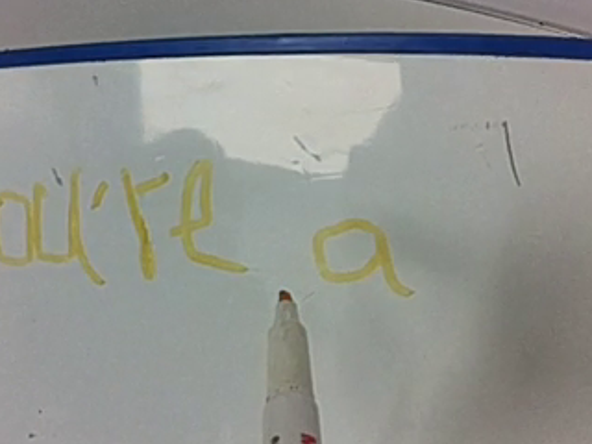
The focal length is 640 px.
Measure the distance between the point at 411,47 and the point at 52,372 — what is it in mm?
170

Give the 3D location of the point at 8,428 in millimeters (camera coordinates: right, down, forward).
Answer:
(-119, 86, 237)

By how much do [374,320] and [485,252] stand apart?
0.038 meters

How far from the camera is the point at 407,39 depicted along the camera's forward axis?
0.163 meters

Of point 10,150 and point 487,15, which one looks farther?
point 487,15

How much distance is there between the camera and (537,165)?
16.3 cm

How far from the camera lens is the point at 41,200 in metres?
0.201

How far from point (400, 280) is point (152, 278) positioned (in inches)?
3.06

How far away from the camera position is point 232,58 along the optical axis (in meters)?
0.171

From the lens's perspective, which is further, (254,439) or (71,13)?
(71,13)

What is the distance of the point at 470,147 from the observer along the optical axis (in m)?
0.165

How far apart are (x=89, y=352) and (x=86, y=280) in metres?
0.028

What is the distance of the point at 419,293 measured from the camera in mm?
180

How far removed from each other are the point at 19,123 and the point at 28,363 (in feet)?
0.301

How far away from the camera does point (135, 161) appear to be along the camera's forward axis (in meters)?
0.188

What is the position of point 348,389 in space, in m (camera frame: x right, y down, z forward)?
(0.016, 0.052, 0.193)

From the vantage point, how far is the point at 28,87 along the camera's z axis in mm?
190

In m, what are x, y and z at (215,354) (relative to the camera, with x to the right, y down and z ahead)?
(-0.026, 0.043, 0.201)

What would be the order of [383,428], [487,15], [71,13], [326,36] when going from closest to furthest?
[326,36] < [383,428] < [487,15] < [71,13]

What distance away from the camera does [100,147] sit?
0.622ft

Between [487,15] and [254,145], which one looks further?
[487,15]

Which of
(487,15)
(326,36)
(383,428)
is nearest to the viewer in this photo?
(326,36)

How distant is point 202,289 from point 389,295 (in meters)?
0.057
